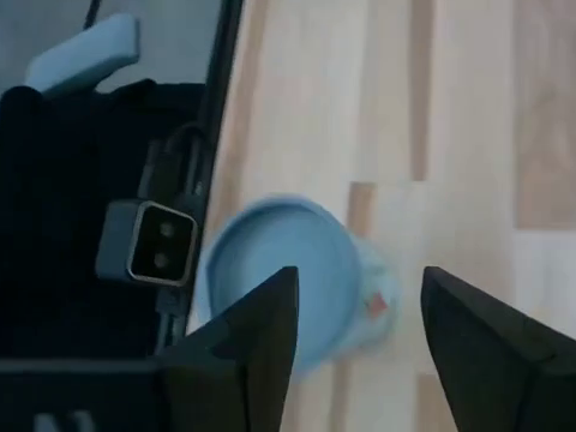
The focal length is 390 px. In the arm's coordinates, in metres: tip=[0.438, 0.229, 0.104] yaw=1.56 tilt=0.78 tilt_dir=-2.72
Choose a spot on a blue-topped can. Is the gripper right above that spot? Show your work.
Blue-topped can: pixel (323, 264)
Going straight down, the gripper lands at: (424, 315)
Offset right in the picture: about -0.020 m
Offset up in the picture: about 0.011 m
Picture right, in the arm's axes = (cos(yaw), sin(yaw)) = (cos(1.56), sin(1.56)) = (0.011, 1.000)
Picture up, in the arm's axes = (-sin(yaw), cos(yaw)) = (-1.000, 0.011)
Move = offset right * picture right + offset up * picture up = -0.020 * (0.011, 1.000) + 0.011 * (-1.000, 0.011) = (-0.011, -0.020) m
New position = tip + move = (0.438, 0.229) + (-0.011, -0.020) = (0.427, 0.209) m
Length of the move = sqrt((-0.011)^2 + (-0.020)^2) = 0.023 m
Lined up (within 0.02 m)? 0.023 >= 0.02, so no
